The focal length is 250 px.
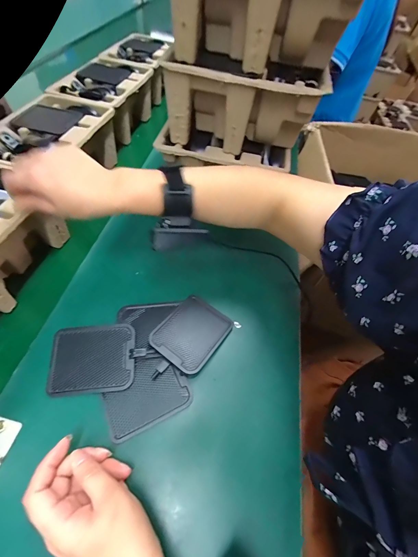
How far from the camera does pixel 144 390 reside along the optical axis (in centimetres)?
30.9

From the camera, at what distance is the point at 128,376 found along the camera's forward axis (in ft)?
1.012

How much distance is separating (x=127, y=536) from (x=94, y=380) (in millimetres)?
154

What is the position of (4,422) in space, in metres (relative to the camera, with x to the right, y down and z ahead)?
(-0.221, 0.156, 0.276)

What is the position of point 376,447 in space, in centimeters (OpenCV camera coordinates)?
(13.1, 13.3, 19.9)

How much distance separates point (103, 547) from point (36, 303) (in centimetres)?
33.8

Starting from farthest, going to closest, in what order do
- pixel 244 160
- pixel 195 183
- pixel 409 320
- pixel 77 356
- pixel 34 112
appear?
pixel 34 112 > pixel 244 160 > pixel 77 356 > pixel 195 183 > pixel 409 320

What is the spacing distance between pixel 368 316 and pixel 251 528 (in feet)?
1.103

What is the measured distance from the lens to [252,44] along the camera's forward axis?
313 millimetres

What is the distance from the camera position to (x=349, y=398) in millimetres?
240

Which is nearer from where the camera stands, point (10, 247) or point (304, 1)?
point (304, 1)

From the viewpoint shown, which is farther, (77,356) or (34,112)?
(34,112)

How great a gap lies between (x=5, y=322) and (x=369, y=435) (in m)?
0.468

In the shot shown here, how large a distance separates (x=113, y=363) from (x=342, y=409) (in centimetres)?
25.6

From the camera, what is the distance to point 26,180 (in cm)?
26.3

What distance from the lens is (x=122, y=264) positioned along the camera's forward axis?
422 millimetres

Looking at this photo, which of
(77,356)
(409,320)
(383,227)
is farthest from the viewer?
(77,356)

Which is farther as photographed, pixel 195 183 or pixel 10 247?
pixel 10 247

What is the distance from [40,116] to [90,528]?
59.7cm

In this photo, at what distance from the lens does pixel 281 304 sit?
0.424 m

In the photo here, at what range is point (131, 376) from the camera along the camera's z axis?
0.309m

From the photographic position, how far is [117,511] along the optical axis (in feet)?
0.666

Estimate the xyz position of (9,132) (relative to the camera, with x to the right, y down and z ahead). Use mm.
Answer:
(-337, -247, 429)
